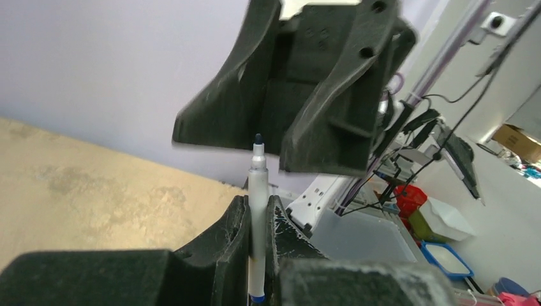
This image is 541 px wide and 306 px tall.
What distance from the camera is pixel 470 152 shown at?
2.907ft

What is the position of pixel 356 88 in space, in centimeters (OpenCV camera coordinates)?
(4.7, -3.9, 15.7)

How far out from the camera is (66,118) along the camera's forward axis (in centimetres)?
68.6

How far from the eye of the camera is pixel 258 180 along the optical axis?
123 mm

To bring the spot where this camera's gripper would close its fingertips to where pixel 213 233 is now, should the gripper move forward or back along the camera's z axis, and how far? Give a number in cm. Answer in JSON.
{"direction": "back", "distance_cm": 5.7}

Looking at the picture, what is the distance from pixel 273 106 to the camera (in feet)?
0.596

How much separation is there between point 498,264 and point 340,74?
3003mm

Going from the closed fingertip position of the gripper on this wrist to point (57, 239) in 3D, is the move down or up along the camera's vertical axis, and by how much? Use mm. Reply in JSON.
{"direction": "down", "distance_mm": 117}

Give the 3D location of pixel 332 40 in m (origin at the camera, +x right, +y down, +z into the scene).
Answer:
(0.036, -0.072, 0.170)

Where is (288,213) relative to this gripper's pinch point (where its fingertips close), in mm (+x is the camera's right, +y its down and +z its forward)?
(34, 86, 372)

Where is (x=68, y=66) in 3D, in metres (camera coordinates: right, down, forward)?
(-0.476, -0.206, 0.628)

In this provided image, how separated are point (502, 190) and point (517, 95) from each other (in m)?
0.960

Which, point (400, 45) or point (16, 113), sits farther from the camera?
point (16, 113)

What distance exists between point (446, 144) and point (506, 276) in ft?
7.904

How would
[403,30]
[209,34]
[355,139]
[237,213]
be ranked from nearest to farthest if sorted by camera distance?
1. [237,213]
2. [355,139]
3. [403,30]
4. [209,34]

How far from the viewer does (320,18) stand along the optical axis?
17.2 cm

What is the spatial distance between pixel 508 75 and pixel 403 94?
256.0 cm

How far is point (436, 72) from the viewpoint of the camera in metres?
0.682

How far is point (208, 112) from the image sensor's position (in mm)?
131

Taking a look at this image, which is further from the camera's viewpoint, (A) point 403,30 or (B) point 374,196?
(B) point 374,196

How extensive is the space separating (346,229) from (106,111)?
0.739 metres

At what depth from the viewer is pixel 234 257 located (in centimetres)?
7.3

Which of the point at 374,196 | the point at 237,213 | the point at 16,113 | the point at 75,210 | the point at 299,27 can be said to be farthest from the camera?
the point at 374,196

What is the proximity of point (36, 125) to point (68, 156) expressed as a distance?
6.74 inches

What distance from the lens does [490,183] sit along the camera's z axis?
252.3 centimetres

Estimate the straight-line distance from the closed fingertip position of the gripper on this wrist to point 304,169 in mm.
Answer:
53

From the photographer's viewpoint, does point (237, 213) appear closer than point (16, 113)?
Yes
